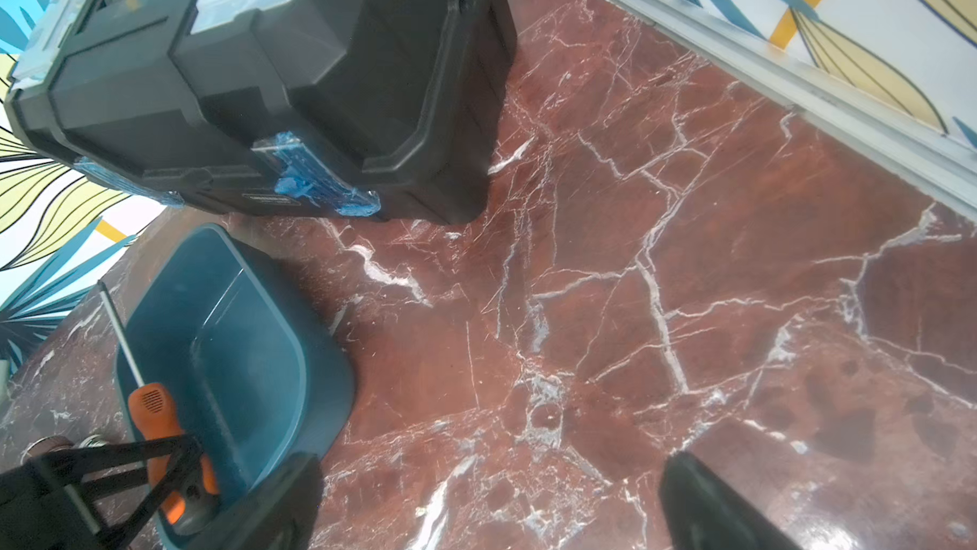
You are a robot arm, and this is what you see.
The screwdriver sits 0.28 meters from the gripper's fingertips.
